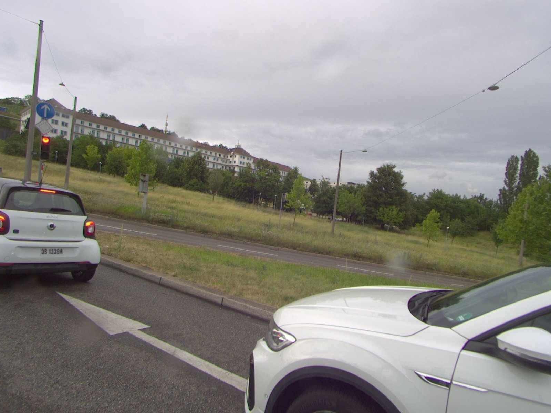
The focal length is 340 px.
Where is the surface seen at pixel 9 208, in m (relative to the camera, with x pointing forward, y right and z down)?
(4.83, -3.68, 0.02)

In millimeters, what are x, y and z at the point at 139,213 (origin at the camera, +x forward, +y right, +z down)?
(21382, -8420, 439)

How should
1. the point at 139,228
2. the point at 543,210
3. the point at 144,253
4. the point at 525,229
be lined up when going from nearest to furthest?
the point at 144,253
the point at 139,228
the point at 543,210
the point at 525,229

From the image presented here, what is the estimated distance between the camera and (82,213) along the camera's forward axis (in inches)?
216

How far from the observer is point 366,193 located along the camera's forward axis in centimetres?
7527

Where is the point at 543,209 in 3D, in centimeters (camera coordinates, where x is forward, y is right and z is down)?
(2505, 2030, 18)

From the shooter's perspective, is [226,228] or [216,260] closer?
[216,260]

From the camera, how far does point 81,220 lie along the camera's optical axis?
18.0ft

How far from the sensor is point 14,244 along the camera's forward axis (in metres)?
4.72

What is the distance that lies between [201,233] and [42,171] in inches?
2061

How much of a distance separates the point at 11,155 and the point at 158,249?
8645 cm

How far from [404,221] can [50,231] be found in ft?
248

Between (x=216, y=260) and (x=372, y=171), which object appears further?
(x=372, y=171)

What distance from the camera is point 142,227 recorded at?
63.9 feet

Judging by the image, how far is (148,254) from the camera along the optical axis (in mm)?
8990

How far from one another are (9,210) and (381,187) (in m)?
75.4

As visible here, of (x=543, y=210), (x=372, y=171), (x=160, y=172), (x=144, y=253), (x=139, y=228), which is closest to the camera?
(x=144, y=253)

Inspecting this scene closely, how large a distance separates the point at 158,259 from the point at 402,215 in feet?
218

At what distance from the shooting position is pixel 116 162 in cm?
7648

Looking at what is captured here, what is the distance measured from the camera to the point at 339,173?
42.7m

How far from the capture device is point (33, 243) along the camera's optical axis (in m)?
4.92

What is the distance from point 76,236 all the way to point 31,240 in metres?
0.58

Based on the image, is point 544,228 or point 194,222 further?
point 544,228
